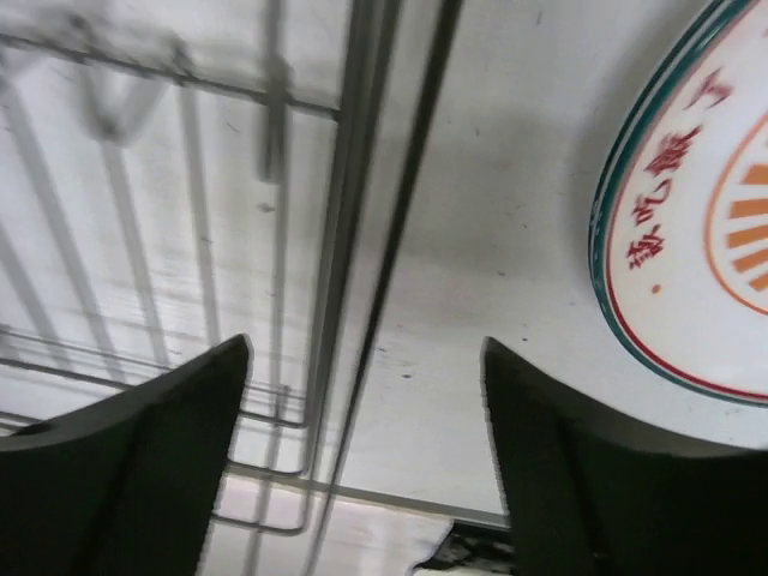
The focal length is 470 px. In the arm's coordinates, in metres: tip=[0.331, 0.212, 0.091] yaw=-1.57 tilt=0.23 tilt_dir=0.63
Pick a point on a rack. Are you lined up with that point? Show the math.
Rack: at (67, 36)
Spot straight below the gripper: (391, 235)
Error right in the picture ≈ -0.111 m
Error up in the picture ≈ 0.073 m
Picture right, in the arm's axes = (cos(yaw), sin(yaw)) = (cos(-1.57), sin(-1.57)) = (0.001, -1.000)
Picture up, in the arm's axes = (-sin(yaw), cos(yaw)) = (1.000, 0.001)
Move = error right × picture right + error up × picture up = -0.111 × (0.001, -1.000) + 0.073 × (1.000, 0.001) = (0.073, 0.111) m
New position = tip + move = (0.331, 0.212) + (0.073, 0.111) = (0.404, 0.323) m
Length of the move = √(0.073² + 0.111²) = 0.133 m
Lined up (within 0.02 m)? 0.133 ≥ 0.02, so no
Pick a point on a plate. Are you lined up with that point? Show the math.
Plate: at (678, 225)
Spot straight below the gripper: (391, 235)
Error right in the picture ≈ 0.101 m
Error up in the picture ≈ 0.024 m
Picture right, in the arm's axes = (cos(yaw), sin(yaw)) = (cos(-1.57), sin(-1.57)) = (0.001, -1.000)
Picture up, in the arm's axes = (-sin(yaw), cos(yaw)) = (1.000, 0.001)
Move = error right × picture right + error up × picture up = 0.101 × (0.001, -1.000) + 0.024 × (1.000, 0.001) = (0.024, -0.101) m
New position = tip + move = (0.331, 0.212) + (0.024, -0.101) = (0.355, 0.111) m
Length of the move = √(0.024² + (-0.101)²) = 0.104 m
Lined up (within 0.02 m)? 0.104 ≥ 0.02, so no
